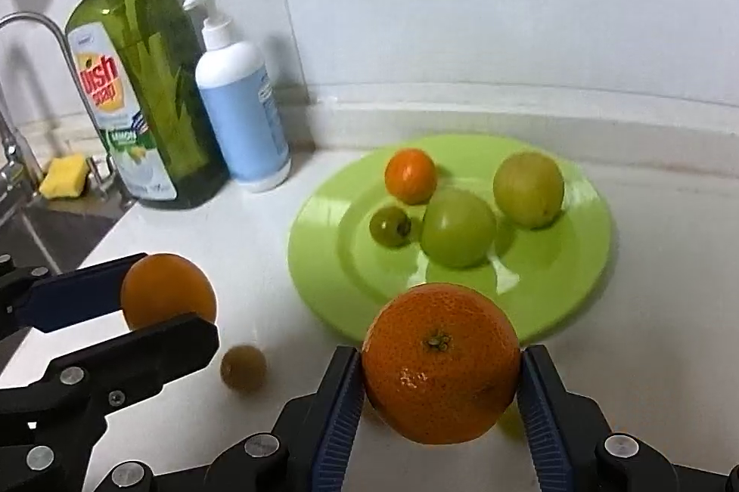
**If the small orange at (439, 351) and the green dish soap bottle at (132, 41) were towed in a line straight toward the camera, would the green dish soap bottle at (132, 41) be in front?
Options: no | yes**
no

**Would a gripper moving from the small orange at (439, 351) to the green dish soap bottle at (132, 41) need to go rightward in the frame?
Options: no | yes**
no

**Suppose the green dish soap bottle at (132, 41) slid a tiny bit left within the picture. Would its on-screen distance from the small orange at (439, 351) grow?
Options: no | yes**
yes

